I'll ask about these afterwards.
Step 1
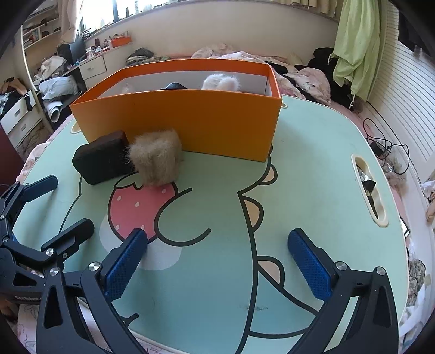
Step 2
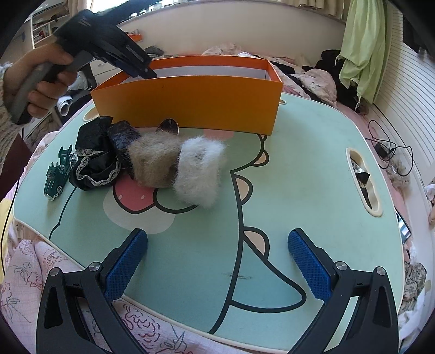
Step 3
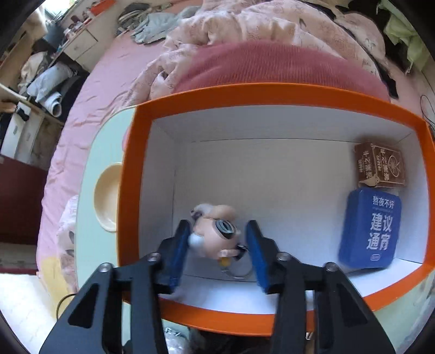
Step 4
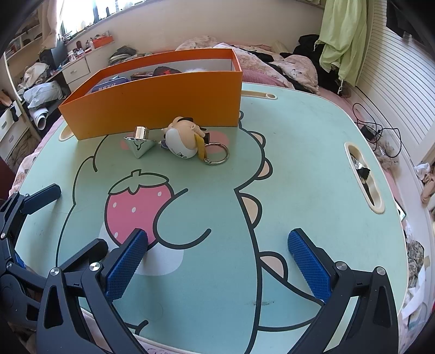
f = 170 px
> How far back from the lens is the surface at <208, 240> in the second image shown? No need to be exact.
11 centimetres
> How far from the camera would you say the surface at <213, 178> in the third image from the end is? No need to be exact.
11 centimetres
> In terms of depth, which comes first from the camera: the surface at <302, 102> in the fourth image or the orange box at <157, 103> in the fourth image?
The orange box at <157, 103> in the fourth image
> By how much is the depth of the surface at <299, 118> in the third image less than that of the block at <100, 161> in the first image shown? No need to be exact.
2 centimetres
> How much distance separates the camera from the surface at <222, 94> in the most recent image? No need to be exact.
14 centimetres
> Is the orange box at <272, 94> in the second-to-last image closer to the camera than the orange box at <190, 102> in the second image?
Yes
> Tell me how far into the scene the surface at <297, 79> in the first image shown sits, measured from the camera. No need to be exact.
61 centimetres
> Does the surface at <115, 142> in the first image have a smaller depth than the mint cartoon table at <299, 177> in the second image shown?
Yes
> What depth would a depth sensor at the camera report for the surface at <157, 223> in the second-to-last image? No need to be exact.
11 centimetres
